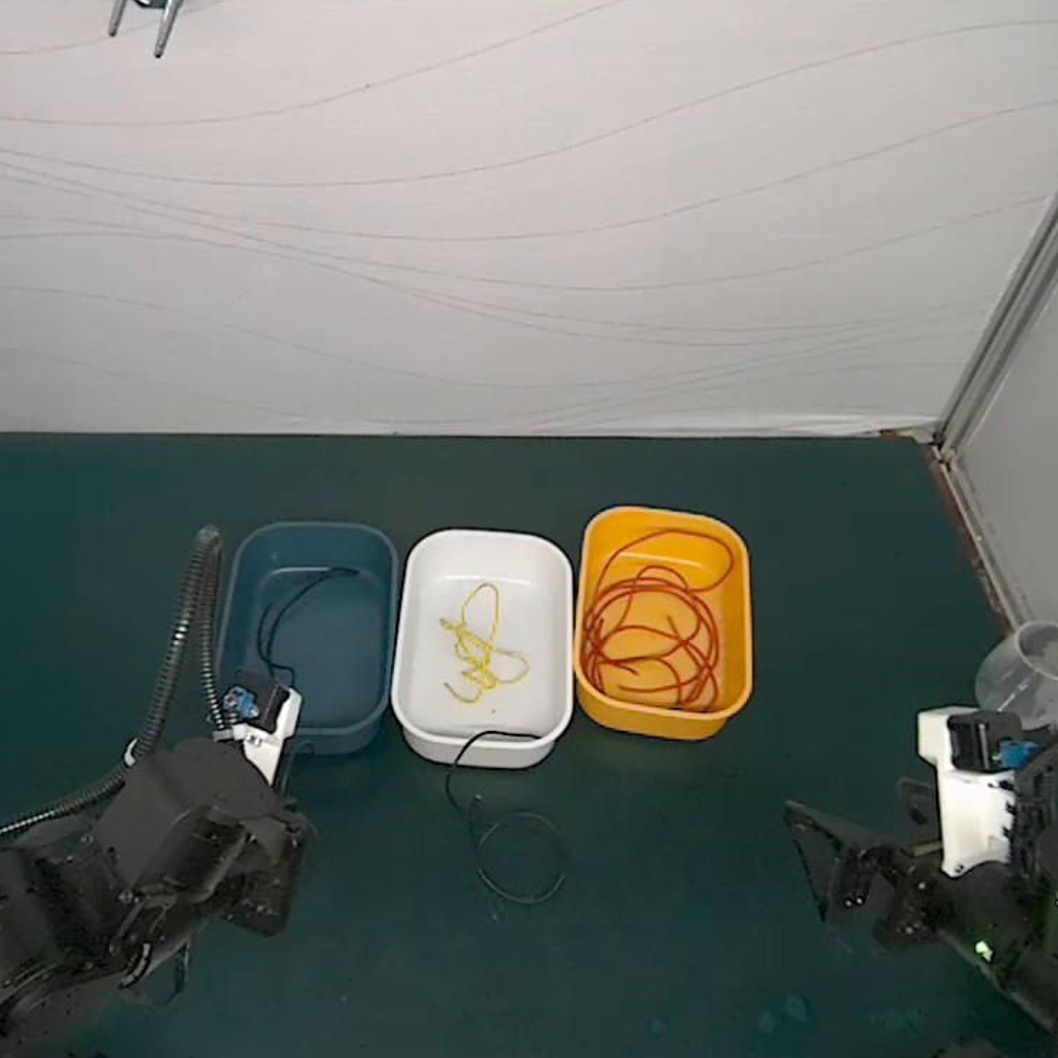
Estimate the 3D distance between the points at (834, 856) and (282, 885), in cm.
32.6
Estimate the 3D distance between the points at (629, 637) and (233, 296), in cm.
54.8
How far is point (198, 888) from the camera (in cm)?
52.3
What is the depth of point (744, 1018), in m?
0.825
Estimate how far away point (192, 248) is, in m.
1.066
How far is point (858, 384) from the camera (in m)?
1.221
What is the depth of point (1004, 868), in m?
0.592
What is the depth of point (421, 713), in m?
1.000
